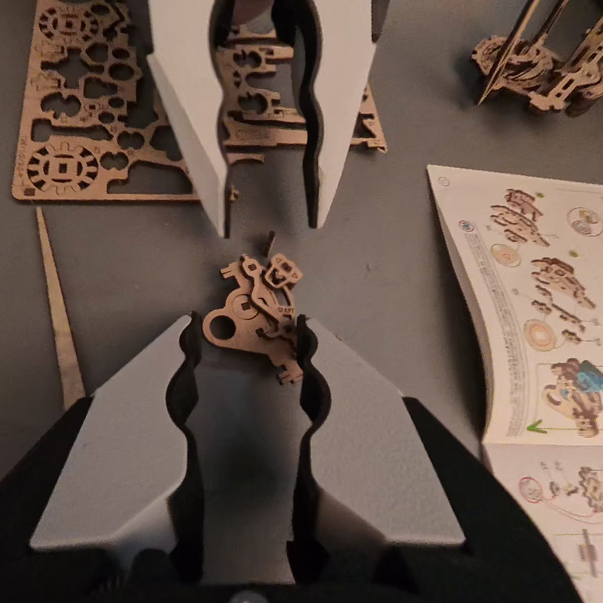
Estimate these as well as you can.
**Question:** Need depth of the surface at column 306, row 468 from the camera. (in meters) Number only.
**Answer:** 0.072

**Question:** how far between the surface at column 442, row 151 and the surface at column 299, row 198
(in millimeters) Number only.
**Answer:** 96

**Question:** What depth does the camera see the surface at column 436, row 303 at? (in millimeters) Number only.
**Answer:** 194

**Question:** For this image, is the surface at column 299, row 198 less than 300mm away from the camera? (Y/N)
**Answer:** Y

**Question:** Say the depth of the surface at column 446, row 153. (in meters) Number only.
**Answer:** 0.243

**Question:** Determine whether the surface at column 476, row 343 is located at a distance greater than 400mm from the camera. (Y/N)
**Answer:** N

